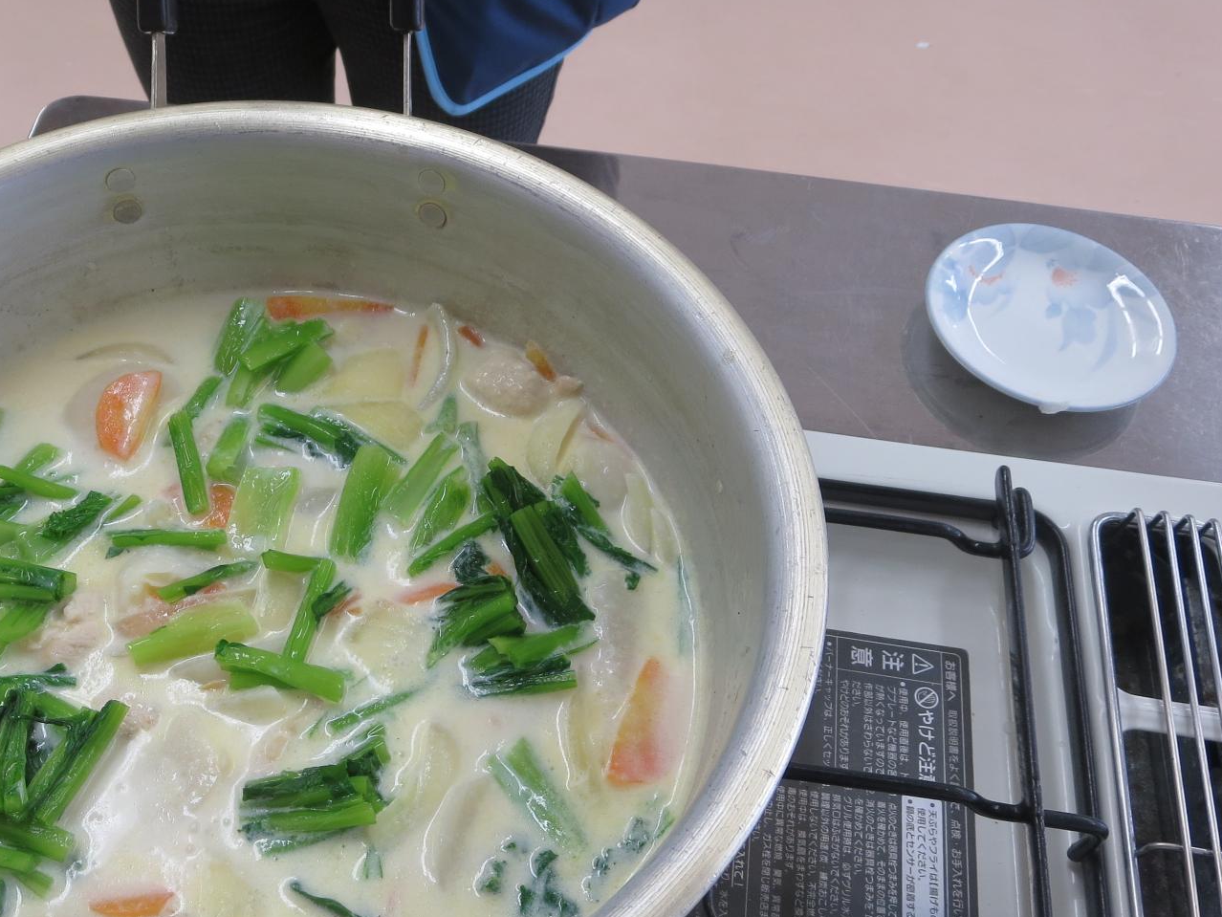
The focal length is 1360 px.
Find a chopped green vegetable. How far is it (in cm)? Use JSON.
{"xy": [537, 544], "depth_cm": 45.8}
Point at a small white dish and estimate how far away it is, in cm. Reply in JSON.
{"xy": [1050, 316], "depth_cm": 52.1}
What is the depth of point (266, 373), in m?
0.511
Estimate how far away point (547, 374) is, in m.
0.492
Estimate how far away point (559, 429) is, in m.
0.487
